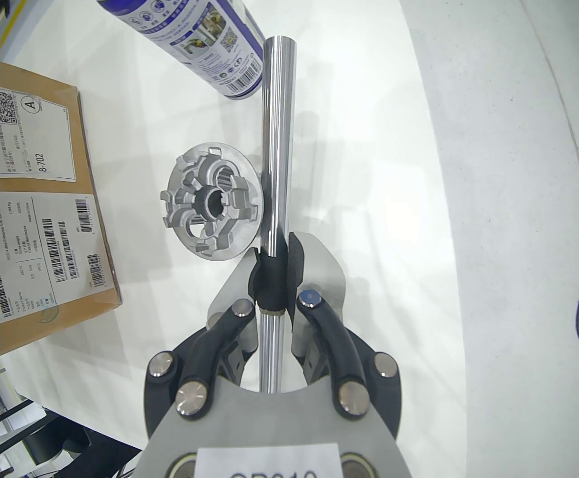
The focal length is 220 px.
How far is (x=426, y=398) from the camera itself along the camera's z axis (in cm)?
14.7

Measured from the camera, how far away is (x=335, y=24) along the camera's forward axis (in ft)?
0.396

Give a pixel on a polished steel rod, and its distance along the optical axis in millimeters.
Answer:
(277, 135), 105 millimeters

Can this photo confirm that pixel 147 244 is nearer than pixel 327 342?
No

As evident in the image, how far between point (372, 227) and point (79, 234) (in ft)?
0.892

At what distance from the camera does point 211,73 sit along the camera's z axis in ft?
0.381

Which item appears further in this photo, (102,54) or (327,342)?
(102,54)

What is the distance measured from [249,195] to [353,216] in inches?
2.80

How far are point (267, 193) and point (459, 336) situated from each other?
147mm

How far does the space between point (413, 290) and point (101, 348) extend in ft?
1.193

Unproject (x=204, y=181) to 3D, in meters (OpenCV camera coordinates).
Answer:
(-0.038, -0.031, 0.110)

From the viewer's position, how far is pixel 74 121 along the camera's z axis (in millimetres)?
208

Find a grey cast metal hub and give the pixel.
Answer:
(209,207)

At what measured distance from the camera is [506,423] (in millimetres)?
132

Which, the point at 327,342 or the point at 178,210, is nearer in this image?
the point at 327,342

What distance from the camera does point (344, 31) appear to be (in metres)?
0.120

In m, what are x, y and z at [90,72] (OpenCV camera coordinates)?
(-0.190, -0.177, 0.201)

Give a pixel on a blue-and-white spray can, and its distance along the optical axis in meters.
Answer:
(203,41), 0.095 meters

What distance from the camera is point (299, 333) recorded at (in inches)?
3.39

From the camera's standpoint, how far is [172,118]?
0.177m
